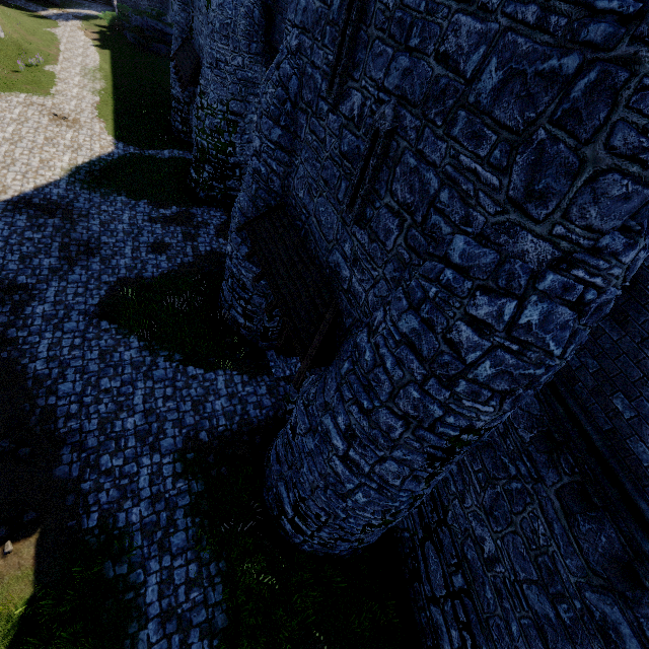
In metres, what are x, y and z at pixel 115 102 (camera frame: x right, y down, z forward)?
(-16.48, -17.43, 25.53)

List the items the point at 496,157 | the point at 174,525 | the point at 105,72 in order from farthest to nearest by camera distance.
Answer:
the point at 105,72, the point at 174,525, the point at 496,157

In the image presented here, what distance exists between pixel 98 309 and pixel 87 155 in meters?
13.1

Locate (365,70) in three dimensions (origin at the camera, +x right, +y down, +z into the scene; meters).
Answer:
(0.76, -4.67, 5.97)

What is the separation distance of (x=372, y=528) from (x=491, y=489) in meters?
2.92

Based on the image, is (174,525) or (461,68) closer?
(461,68)

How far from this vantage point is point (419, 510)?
31.7ft

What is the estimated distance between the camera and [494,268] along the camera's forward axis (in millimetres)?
4098

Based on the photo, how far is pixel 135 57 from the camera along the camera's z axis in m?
34.8

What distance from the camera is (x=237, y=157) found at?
19297 mm

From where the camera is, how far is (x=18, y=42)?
2725 centimetres

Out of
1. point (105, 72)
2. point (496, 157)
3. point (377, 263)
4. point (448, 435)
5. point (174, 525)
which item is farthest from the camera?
point (105, 72)

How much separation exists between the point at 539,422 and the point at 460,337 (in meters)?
3.42

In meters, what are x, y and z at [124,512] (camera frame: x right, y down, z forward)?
(-5.61, 5.27, 9.09)

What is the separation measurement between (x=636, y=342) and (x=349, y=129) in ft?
20.0

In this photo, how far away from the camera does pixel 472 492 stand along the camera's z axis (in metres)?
7.75

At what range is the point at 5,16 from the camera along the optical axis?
27.8m

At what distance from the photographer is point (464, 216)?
447 centimetres

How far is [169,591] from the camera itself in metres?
8.30

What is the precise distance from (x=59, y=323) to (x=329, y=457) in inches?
459

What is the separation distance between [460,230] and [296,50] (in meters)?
7.16

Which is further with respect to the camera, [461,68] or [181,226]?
[181,226]

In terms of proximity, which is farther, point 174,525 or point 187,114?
point 187,114
